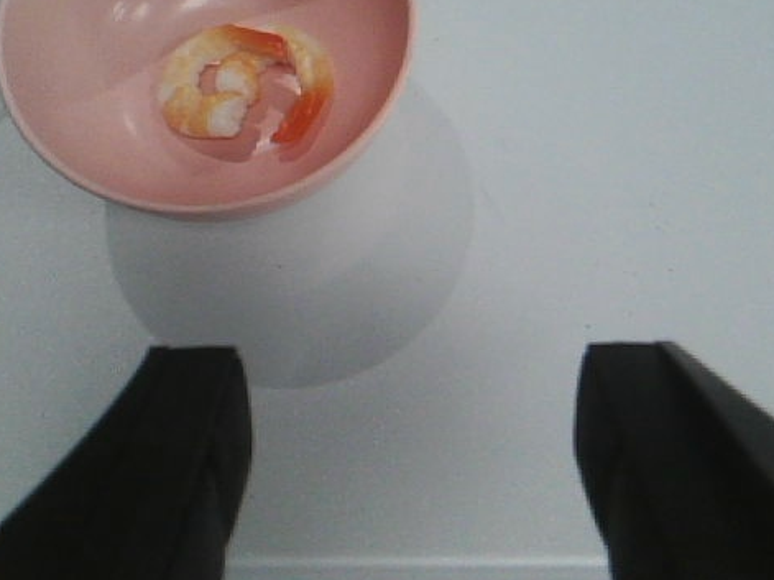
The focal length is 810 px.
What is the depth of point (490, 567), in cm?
26.6
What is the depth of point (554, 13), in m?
0.338
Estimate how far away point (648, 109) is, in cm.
32.3
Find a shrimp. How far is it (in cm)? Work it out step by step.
Position in the image: (211, 78)
Opposite edges: (242, 126), (250, 29)
Apparent span = √((250 − 242)² + (126 − 29)²) = 97 px
Physical span ≈ 3.7 cm
Distance from the camera = focal length × physical span ÷ apparent span = 810 × 3.7 ÷ 97 = 30.9 cm
